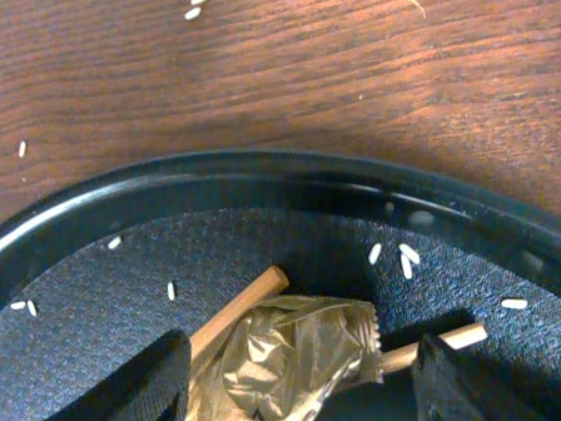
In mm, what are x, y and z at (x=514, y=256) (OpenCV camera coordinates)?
(59, 12, 100)

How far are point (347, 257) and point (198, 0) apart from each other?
0.345ft

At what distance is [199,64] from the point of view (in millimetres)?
145

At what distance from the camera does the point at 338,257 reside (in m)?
0.12

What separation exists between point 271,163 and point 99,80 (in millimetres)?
91

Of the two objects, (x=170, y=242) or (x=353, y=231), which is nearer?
(x=353, y=231)

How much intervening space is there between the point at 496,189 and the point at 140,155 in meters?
0.12

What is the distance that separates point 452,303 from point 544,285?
0.02 m

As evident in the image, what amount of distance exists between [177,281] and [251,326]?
4.5cm

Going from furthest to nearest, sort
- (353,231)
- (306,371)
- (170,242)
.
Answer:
(170,242)
(353,231)
(306,371)

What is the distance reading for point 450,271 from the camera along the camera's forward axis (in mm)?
112

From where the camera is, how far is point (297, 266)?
5.05 inches

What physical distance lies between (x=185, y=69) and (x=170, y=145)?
0.092ft

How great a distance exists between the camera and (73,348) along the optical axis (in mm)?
159

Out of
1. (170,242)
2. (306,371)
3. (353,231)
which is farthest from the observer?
(170,242)

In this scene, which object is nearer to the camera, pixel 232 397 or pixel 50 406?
pixel 232 397

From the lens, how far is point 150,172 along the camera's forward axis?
0.12 meters

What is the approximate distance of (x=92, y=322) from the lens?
15.6cm

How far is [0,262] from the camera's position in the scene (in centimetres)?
15.1

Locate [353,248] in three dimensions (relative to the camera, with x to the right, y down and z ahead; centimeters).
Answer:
(2.2, 1.1, 12.2)

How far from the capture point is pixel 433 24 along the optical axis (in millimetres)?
120

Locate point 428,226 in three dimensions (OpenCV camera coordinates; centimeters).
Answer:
(4.0, 0.4, 10.7)

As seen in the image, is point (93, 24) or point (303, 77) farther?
point (93, 24)
